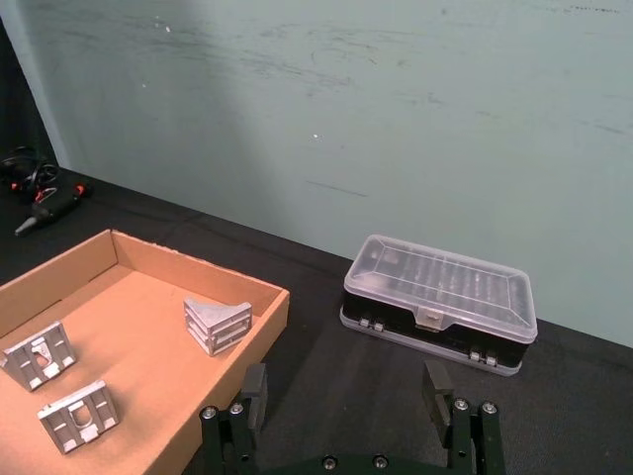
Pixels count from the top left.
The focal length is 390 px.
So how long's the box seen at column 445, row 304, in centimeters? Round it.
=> ~15 centimeters
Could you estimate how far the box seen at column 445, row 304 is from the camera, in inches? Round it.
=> ~13 inches
